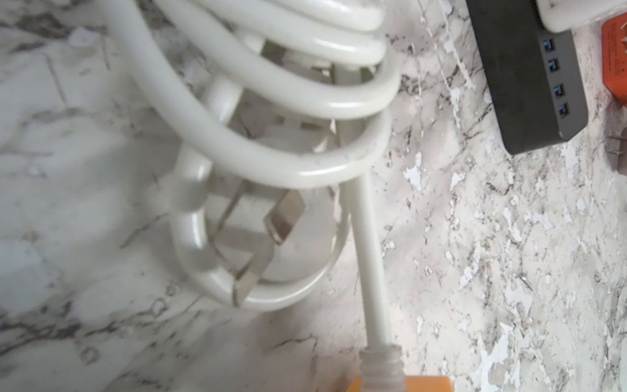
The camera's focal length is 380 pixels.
### quick q: the point at (545, 211) farther from cam than the point at (443, 261)? (yes/no)
yes

### quick q: the point at (224, 4) farther from cam than the point at (419, 59)? (yes/no)
no

### quick q: the point at (88, 106) farther from cam than the point at (452, 154)? (yes/no)
no

